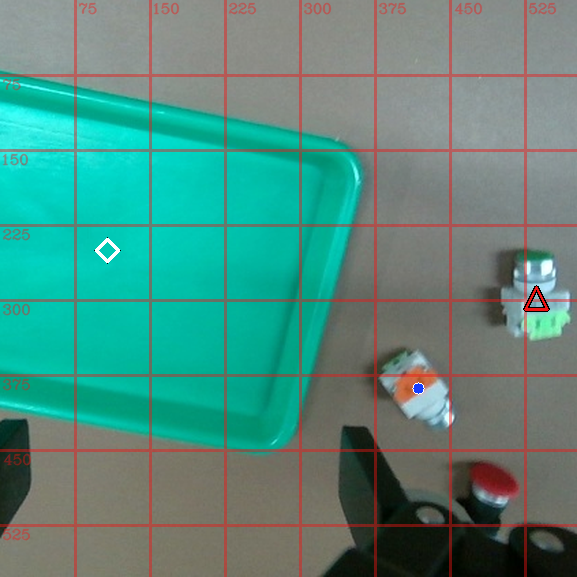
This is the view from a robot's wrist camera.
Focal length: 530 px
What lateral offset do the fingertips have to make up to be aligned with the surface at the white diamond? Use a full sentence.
The left-right offset of the surface at the white diamond with respect to the end effector is 0.076 m left.
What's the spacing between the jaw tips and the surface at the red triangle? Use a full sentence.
The distance from the fingertips to the surface at the red triangle is 0.340 m.
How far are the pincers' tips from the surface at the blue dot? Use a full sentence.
The distance from the fingertips to the surface at the blue dot is 0.300 m.
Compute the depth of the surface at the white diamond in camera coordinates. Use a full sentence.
The distance between the lens and the surface at the white diamond is 0.407 m.
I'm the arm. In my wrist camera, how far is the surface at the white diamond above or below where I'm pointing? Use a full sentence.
The TCP, moving up or down in the tool frame to center on the surface at the white diamond, needs to go 0.045 m up.
